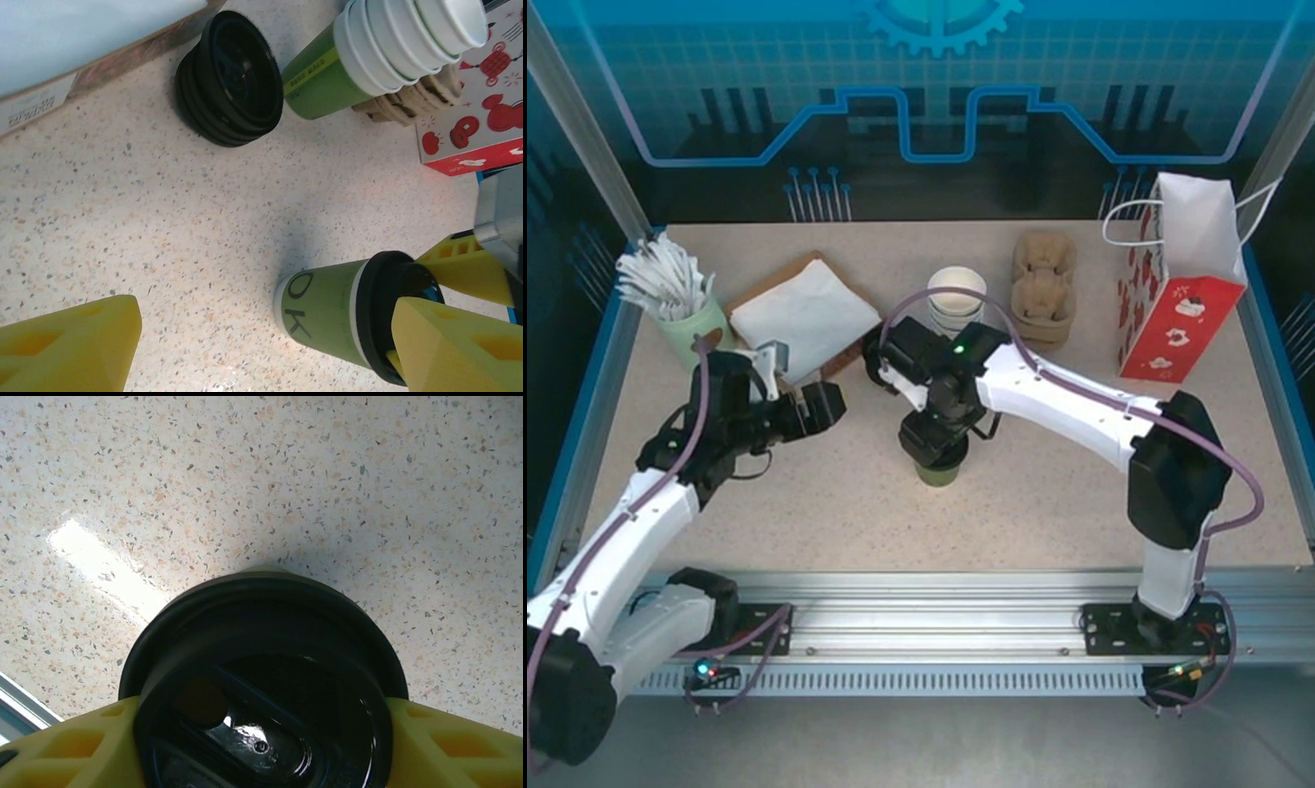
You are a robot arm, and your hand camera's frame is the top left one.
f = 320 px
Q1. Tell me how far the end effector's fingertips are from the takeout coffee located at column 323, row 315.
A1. 15.6 centimeters

